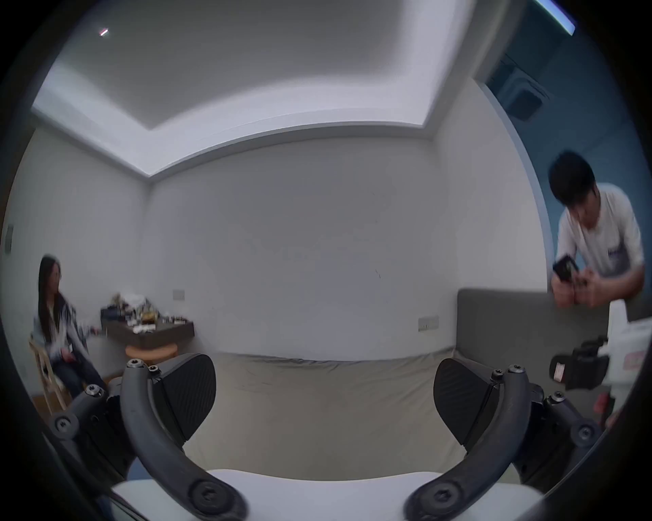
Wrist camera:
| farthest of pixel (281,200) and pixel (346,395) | pixel (281,200) |
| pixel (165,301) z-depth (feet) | 5 |
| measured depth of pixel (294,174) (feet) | 5 |
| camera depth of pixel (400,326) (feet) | 4 |
